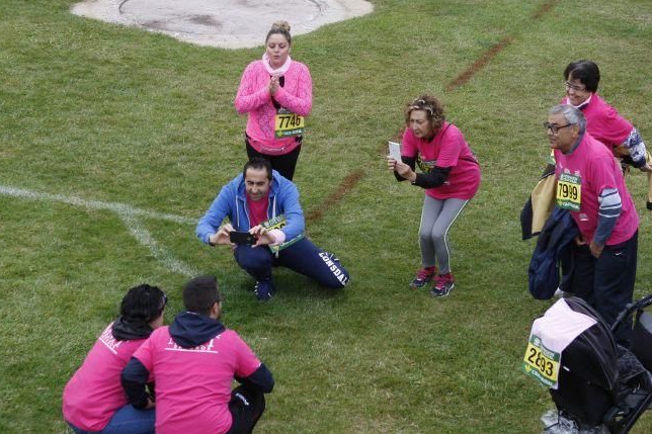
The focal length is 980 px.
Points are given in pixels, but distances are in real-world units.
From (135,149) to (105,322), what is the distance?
3.39 meters

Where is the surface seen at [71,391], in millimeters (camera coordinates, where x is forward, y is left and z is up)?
(5897, 1555, -1063)

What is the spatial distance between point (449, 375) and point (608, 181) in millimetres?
1788

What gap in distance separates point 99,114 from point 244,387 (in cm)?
612

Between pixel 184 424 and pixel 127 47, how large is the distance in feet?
28.4

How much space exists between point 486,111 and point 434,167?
422 centimetres

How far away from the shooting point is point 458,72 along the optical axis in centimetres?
1301

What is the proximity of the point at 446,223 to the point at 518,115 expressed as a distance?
422 cm

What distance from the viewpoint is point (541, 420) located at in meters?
6.60

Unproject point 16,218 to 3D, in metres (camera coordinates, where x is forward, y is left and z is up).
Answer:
(8.95, 2.86, -0.01)

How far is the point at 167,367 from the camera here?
18.2 feet

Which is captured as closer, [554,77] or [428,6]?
[554,77]

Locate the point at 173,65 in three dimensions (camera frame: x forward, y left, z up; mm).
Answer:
(12735, 1991, 1983)

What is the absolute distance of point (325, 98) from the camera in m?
12.1

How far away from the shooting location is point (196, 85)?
1216 cm

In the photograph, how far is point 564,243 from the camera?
285 inches

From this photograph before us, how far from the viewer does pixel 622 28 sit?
1500 cm

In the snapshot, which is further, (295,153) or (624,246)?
(295,153)

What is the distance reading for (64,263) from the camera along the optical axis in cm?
828

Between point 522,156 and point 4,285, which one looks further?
point 522,156

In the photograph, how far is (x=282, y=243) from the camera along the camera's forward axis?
7713mm

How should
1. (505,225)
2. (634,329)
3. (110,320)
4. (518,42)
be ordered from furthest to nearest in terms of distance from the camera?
(518,42), (505,225), (110,320), (634,329)

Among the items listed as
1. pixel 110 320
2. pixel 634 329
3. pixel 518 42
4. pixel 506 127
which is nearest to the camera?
pixel 634 329
